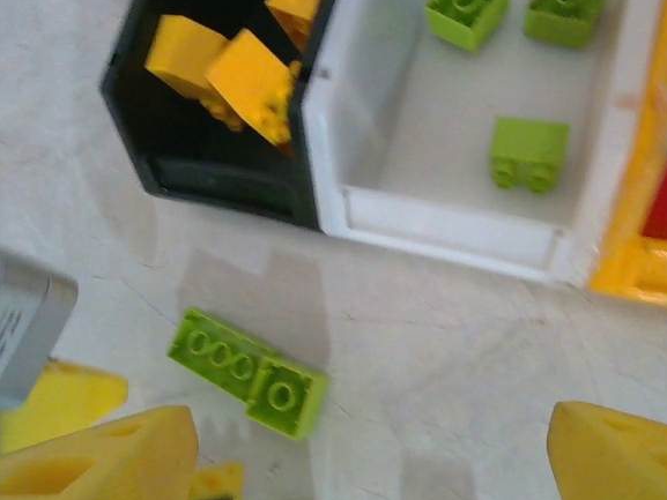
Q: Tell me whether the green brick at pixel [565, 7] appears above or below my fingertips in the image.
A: above
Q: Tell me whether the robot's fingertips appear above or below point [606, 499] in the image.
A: above
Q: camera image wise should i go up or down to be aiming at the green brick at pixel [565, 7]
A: up
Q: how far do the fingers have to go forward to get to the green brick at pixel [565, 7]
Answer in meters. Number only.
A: 0.179
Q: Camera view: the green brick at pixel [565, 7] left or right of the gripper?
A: right
